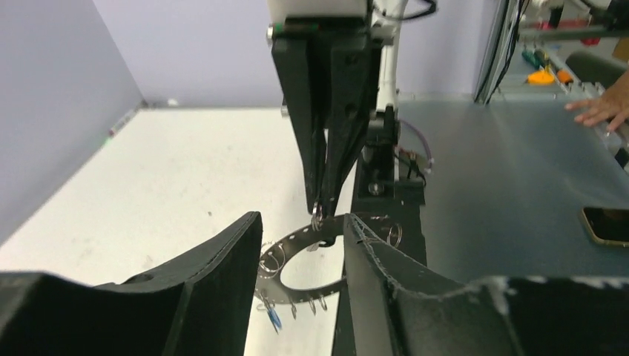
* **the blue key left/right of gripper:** Left.
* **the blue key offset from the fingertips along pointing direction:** 6.3 cm.
